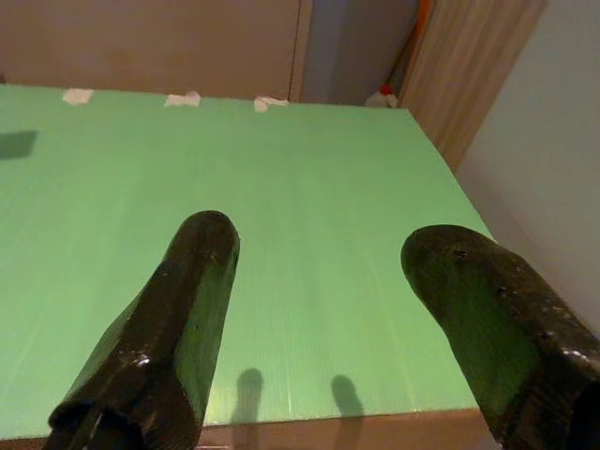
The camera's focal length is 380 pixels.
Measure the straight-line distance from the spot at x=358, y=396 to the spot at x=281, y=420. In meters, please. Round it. 0.06 meters.
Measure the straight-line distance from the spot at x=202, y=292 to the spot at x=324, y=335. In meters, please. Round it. 0.24 meters.
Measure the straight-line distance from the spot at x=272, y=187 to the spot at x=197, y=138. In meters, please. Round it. 0.14 meters.
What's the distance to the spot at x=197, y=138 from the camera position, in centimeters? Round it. 49 centimeters.
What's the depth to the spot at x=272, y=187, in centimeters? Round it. 43 centimeters.
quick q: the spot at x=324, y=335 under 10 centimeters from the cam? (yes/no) No.
